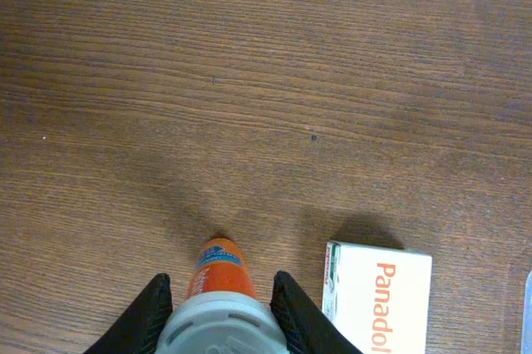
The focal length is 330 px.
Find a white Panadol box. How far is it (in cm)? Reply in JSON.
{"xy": [377, 278], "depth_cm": 17.7}
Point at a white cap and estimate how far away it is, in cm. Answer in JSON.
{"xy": [221, 324], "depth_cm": 7.2}
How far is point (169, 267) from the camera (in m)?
0.21
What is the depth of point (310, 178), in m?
0.21
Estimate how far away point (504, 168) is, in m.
0.21
